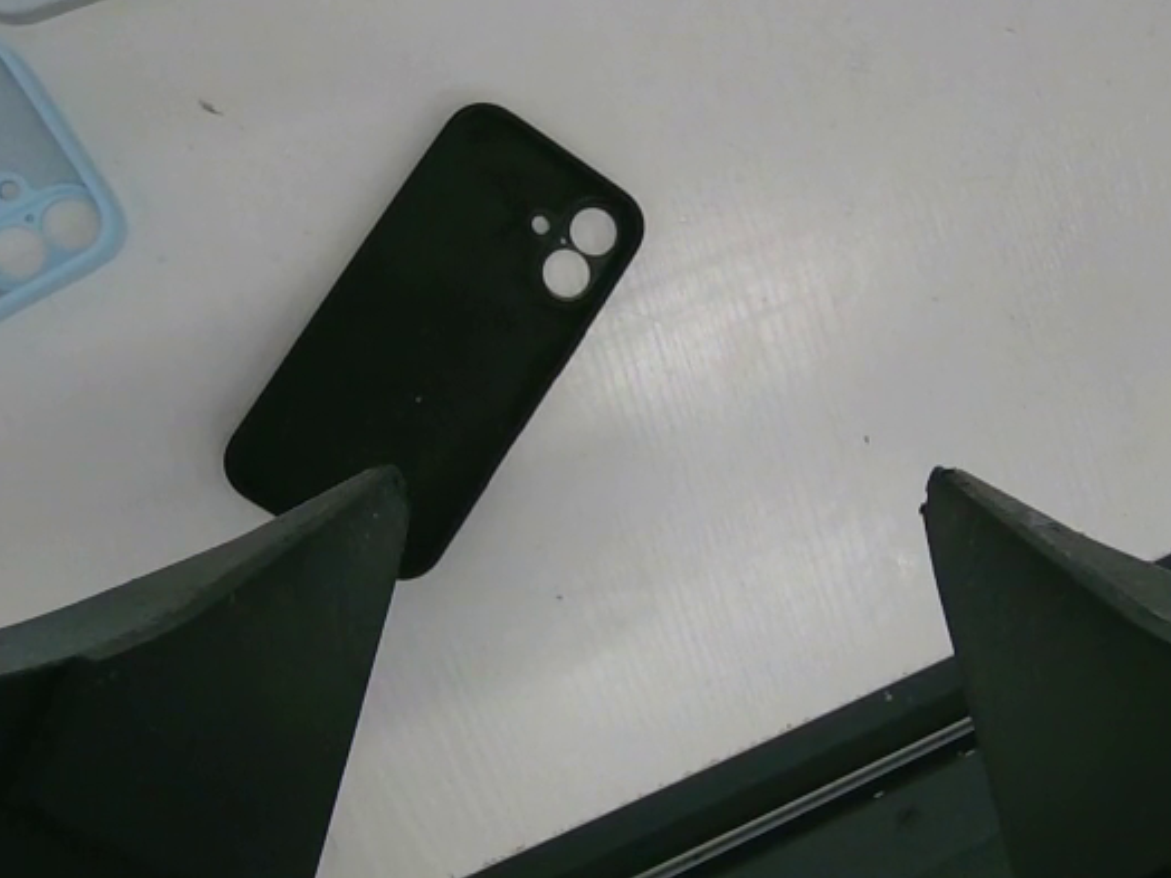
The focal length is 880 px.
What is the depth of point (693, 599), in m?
0.32
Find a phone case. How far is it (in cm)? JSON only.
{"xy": [436, 345], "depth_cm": 29.0}
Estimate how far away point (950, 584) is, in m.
0.14
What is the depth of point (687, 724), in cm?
31.7
